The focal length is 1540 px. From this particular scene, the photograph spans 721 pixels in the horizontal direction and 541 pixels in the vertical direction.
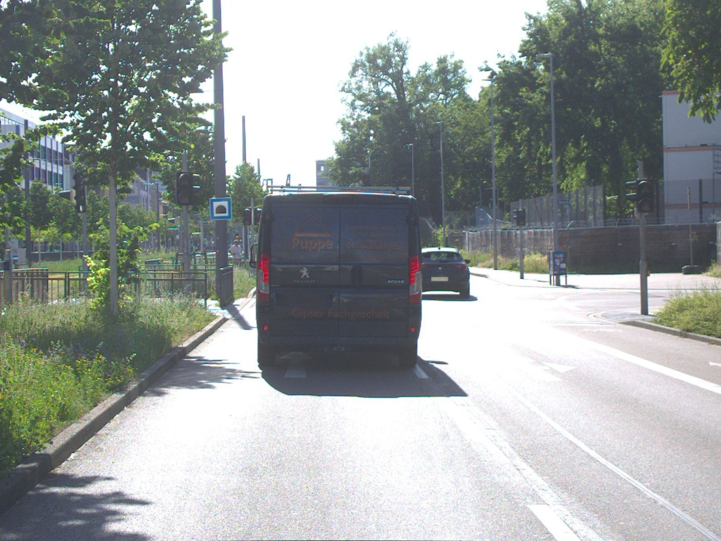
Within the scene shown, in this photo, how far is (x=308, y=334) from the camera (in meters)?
18.2

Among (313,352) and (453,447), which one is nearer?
(453,447)

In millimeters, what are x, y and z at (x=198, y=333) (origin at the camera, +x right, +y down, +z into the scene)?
(-2429, 938, 23093)

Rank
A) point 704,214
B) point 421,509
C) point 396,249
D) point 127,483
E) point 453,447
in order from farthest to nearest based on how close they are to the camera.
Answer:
point 704,214
point 396,249
point 453,447
point 127,483
point 421,509

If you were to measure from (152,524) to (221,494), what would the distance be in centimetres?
112

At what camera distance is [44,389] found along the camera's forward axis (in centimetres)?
1332

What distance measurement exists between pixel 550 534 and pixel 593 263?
63230 millimetres

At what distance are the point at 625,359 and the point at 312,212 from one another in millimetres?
5512

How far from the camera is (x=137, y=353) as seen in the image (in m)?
17.4

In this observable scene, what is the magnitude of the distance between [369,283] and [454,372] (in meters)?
1.61

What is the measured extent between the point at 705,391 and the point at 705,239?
5350cm

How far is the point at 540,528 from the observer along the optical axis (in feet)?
27.4

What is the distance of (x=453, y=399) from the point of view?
51.0 feet

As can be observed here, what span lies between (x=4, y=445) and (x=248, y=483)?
1590mm

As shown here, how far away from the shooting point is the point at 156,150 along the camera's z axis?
2521 centimetres

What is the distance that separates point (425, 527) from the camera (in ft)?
27.6

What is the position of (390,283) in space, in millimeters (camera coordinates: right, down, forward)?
(351, 153, 18245)

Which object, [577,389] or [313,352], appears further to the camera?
[313,352]

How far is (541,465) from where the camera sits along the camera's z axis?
10.9 m

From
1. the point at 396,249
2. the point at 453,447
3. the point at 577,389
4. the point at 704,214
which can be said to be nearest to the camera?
the point at 453,447

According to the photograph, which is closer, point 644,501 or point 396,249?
point 644,501

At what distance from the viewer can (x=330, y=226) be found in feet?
59.8

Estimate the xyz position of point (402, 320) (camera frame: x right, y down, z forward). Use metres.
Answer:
(0.49, 0.58, 18.23)
